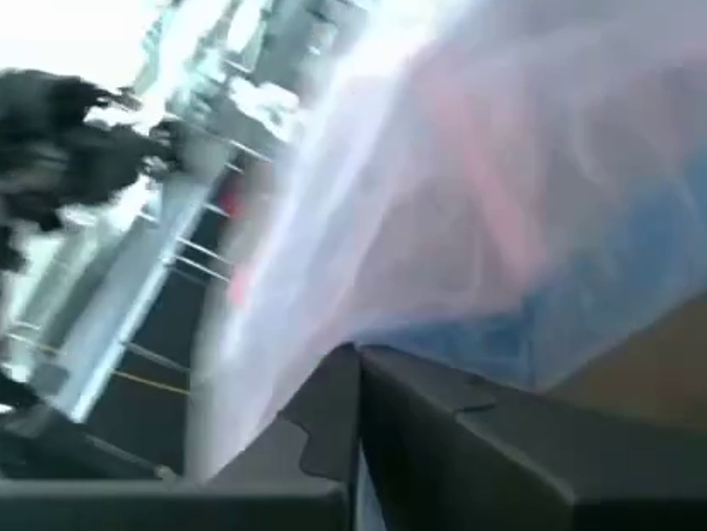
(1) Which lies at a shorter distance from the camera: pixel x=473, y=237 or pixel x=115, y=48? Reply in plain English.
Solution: Measured from the camera, the closer of pixel x=473, y=237 and pixel x=115, y=48 is pixel x=473, y=237.
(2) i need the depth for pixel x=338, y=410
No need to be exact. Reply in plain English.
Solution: From where the picture was taken, pixel x=338, y=410 is about 77 mm away.
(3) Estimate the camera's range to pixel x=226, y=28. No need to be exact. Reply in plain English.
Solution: The depth of pixel x=226, y=28 is 3077 mm.
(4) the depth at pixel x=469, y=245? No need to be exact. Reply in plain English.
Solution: In this image, the depth of pixel x=469, y=245 is roughly 125 mm.
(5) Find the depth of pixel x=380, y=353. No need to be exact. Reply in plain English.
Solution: The distance from the camera to pixel x=380, y=353 is 98 mm.
